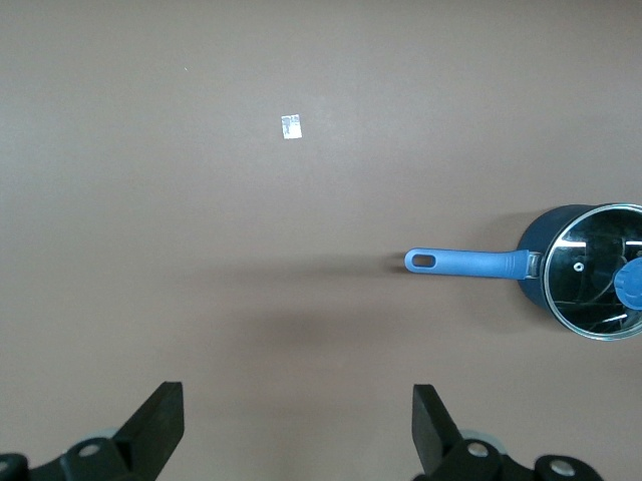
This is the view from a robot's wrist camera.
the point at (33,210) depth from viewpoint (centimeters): 54.8
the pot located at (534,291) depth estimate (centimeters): 51.3
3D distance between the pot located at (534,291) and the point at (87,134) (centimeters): 64.2
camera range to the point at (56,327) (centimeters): 57.3
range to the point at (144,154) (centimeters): 53.6
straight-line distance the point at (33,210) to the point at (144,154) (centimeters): 18.2
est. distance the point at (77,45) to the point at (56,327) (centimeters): 40.0
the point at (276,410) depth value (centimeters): 58.9
